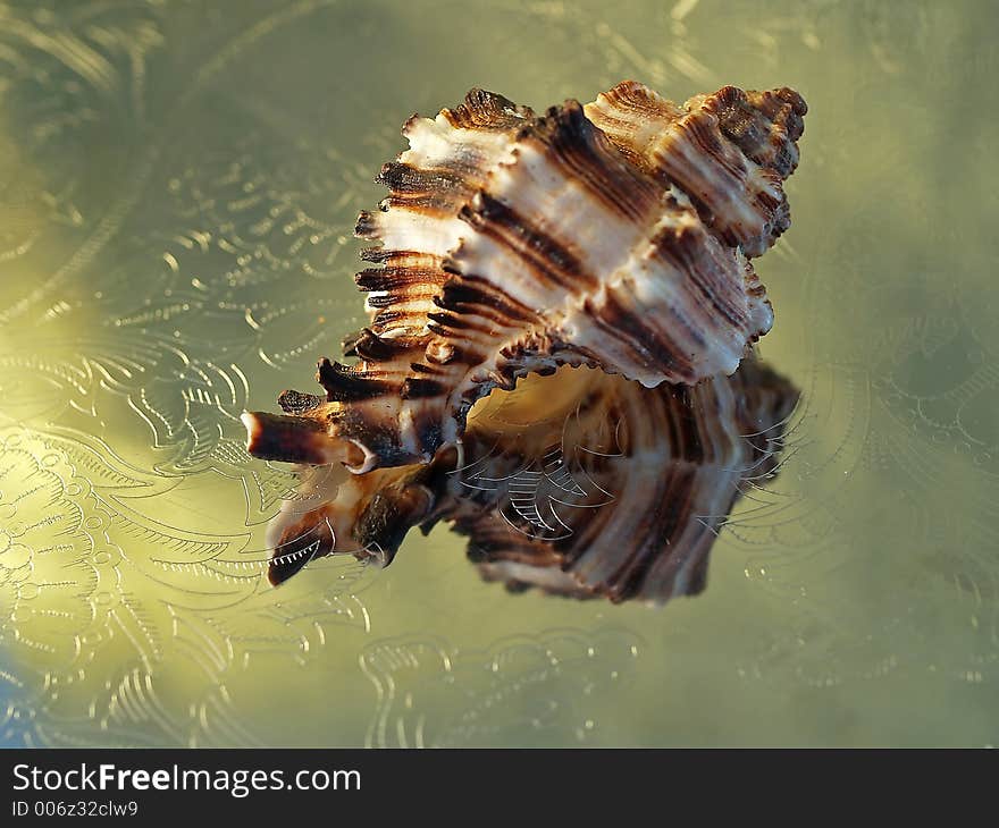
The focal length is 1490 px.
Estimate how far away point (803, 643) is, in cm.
17.0
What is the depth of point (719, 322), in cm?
16.6
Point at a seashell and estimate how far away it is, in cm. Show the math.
Pixel: (547, 263)
Edges: (248, 422), (802, 127)
Size in pixels = sqrt((802 - 248)**2 + (422 - 127)**2) = 628 px
Physical size ~ 7.0 cm
Depth = focal length * physical size / size in pixels = 1490 * 7.0 / 628 = 16.6 cm
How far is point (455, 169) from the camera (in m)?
0.165
